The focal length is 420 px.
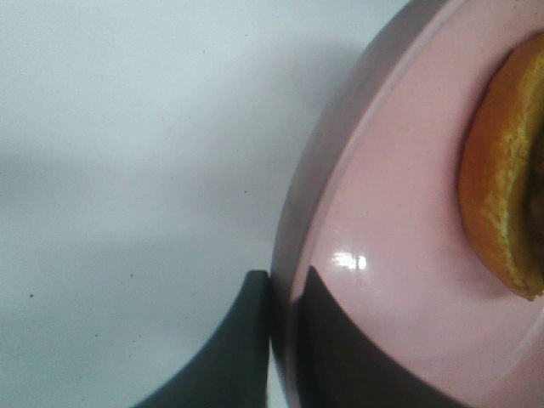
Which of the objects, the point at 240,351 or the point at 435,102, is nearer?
the point at 240,351

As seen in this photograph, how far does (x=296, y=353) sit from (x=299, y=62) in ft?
0.598

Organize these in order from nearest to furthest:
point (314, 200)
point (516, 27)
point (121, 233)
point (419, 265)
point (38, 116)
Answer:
point (314, 200), point (516, 27), point (419, 265), point (38, 116), point (121, 233)

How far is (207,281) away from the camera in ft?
0.783

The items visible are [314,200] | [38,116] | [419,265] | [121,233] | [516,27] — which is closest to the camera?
[314,200]

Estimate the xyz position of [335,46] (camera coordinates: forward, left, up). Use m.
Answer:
(0.242, -0.036, 0.081)

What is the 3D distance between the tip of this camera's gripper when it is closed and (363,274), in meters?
0.032

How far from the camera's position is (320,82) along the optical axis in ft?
0.798

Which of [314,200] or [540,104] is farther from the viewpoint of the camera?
[540,104]

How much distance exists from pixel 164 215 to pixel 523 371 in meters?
0.170

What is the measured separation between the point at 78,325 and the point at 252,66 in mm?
152

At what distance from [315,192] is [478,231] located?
0.083 m

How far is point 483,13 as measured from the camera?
0.390ft

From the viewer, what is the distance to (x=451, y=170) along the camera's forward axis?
14.4cm

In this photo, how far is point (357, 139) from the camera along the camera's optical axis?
0.281ft

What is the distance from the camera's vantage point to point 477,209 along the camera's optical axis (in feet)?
0.466

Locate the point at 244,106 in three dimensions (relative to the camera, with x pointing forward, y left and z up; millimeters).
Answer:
(219, 14, 42)

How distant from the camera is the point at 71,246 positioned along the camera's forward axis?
19.1 centimetres

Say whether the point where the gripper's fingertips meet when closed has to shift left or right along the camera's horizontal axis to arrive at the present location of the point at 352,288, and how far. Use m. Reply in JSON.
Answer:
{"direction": "right", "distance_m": 0.025}

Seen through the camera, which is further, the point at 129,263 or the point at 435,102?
the point at 129,263

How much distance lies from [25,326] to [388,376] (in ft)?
0.582

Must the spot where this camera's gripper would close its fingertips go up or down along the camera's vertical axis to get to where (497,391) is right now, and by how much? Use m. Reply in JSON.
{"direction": "down", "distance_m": 0.048}

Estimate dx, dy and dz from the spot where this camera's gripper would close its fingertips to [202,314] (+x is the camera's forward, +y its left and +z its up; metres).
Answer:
(0.123, 0.040, -0.041)

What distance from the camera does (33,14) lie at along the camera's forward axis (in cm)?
15.9

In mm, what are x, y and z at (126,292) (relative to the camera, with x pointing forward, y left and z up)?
(212, 73, -52)

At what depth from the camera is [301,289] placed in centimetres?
9.5
